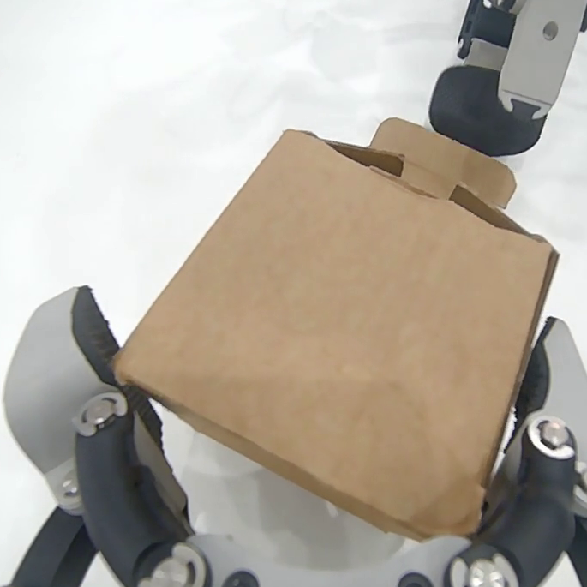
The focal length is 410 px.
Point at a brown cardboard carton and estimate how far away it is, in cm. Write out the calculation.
Pixel: (339, 333)
Edge pixels: (202, 239), (511, 405)
Size in pixels = sqrt((511 - 202)^2 + (405 - 239)^2) = 351 px
Physical size ≈ 8.1 cm
Distance from the camera = focal length * physical size / size in pixels = 410 * 8.1 / 351 = 9.5 cm
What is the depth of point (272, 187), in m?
0.11
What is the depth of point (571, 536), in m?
0.07
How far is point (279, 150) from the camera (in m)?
0.11
